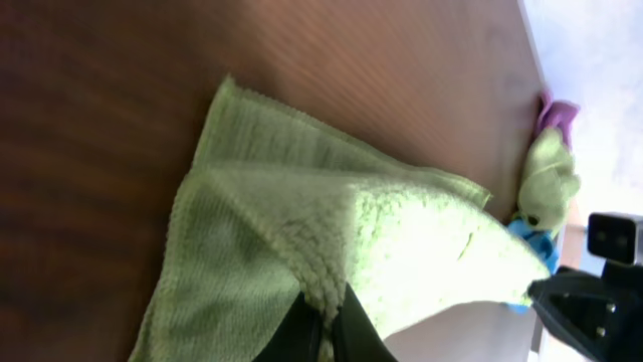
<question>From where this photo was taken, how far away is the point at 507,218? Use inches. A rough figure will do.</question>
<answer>19 inches</answer>
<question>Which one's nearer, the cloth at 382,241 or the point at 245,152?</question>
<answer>the point at 245,152</answer>
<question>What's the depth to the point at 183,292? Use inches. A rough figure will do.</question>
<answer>4 inches</answer>
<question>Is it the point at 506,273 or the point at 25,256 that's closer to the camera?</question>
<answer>the point at 25,256</answer>
